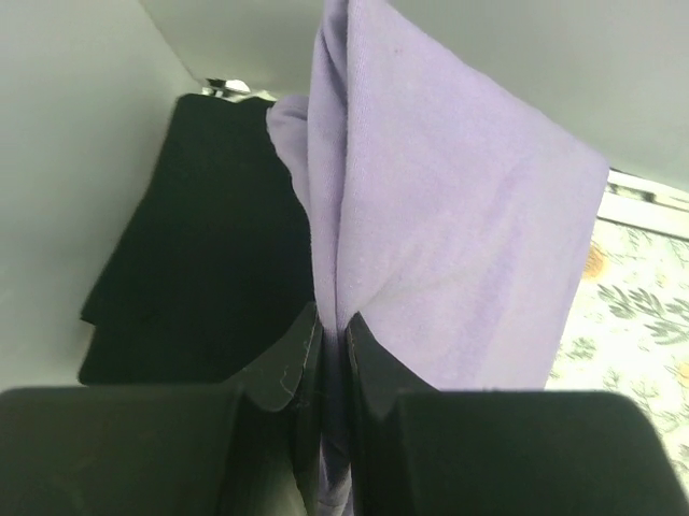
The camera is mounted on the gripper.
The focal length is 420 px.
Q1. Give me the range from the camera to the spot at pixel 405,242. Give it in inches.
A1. It's 6.3 in away.

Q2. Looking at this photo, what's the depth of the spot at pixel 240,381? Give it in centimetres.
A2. Approximately 8.0 cm.

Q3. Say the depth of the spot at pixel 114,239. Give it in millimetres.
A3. 292 mm.

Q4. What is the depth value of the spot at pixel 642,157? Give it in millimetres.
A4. The spot at pixel 642,157 sits about 292 mm away.

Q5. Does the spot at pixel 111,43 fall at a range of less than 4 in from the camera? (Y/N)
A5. N

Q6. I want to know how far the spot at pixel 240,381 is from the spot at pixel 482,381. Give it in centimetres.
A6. About 17.0 cm, straight-line.

